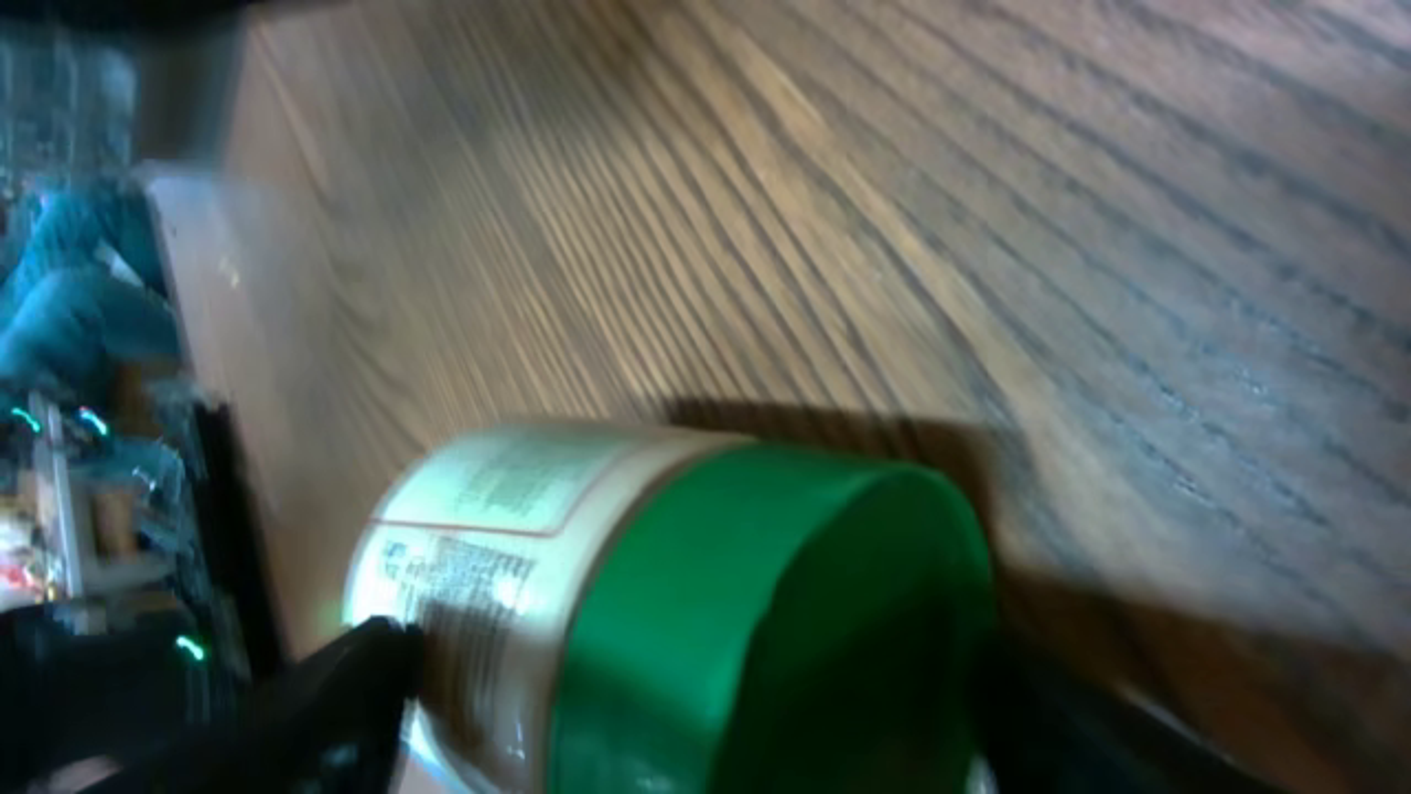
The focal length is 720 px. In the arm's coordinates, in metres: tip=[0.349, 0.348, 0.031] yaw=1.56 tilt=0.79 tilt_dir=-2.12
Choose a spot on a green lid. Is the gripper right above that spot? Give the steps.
Green lid: at (759, 607)
Going straight down, the gripper lands at: (697, 656)
Error right in the image ≈ 0.018 m
Error up in the image ≈ 0.014 m
Image right, in the arm's axes = (cos(yaw), sin(yaw)) = (cos(1.56), sin(1.56)) = (0.011, 1.000)
Image up, in the arm's axes = (-sin(yaw), cos(yaw)) = (-1.000, 0.011)
Move = error right × image right + error up × image up = 0.018 × (0.011, 1.000) + 0.014 × (-1.000, 0.011) = (-0.014, 0.018) m
Target = tip + move = (0.349, 0.348) + (-0.014, 0.018) = (0.335, 0.366) m
Distance to move = √((-0.014)² + 0.018²) = 0.023 m
Lined up (within 0.02 m)? 0.023 ≥ 0.02, so no
